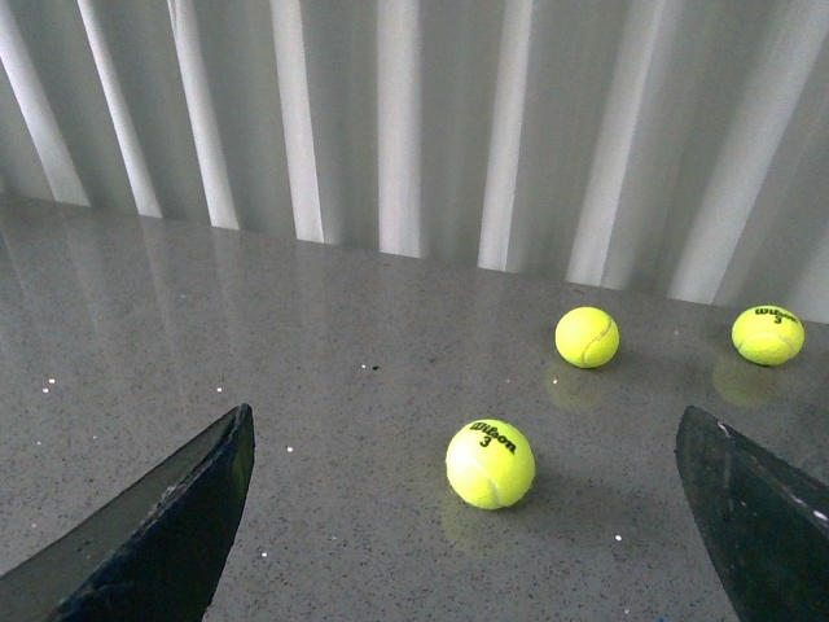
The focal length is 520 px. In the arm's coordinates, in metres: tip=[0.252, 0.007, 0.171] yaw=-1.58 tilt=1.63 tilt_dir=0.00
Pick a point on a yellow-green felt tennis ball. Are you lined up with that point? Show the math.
Yellow-green felt tennis ball: at (490, 463)
Spot straight below the gripper: below the image
Error right in the image ≈ 0.051 m
Error up in the image ≈ 0.208 m
Image right, in the arm's axes = (cos(yaw), sin(yaw)) = (cos(-1.58), sin(-1.58)) = (-0.009, -1.000)
Image up, in the arm's axes = (-sin(yaw), cos(yaw)) = (1.000, -0.009)
Move = error right · image right + error up · image up = 0.051 · (-0.009, -1.000) + 0.208 · (1.000, -0.009) = (0.208, -0.053) m
Target = tip + move = (0.252, 0.007) + (0.208, -0.053) = (0.460, -0.046) m
Length of the move = √(0.208² + (-0.053)²) = 0.215 m
Lined up (within 0.02 m)? 0.215 ≥ 0.02, so no
